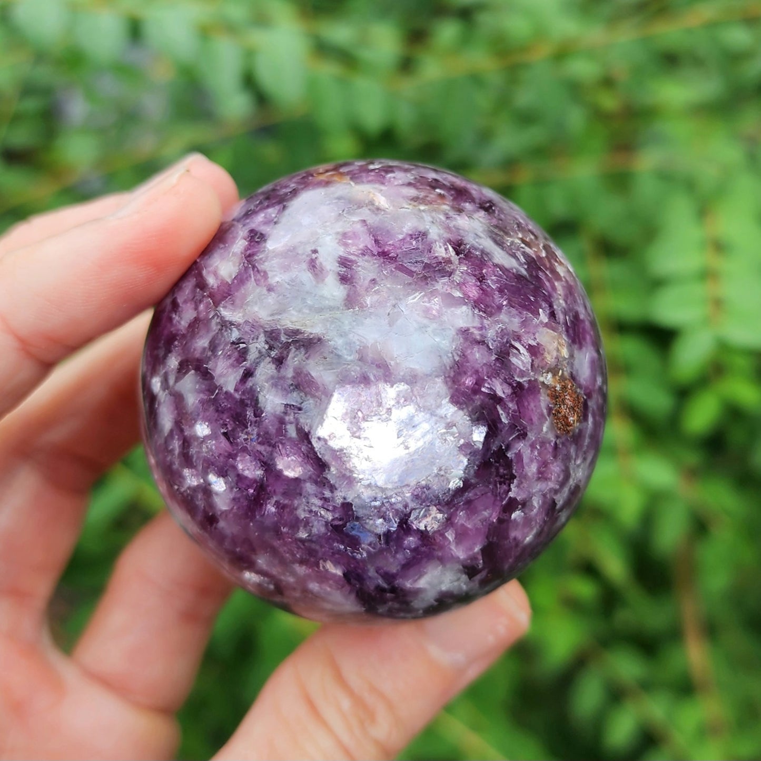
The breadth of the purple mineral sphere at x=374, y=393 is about 6.5 cm.
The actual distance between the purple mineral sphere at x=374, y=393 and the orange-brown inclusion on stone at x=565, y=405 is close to 2.9 cm.
